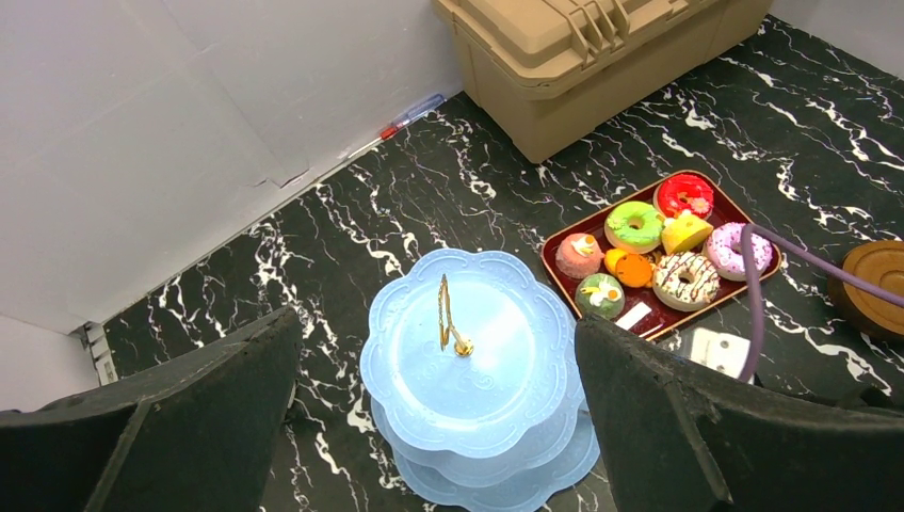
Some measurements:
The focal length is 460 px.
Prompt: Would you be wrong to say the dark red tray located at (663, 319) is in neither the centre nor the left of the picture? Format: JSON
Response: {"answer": "no"}

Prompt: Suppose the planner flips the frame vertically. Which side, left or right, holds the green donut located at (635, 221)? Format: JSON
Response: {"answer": "right"}

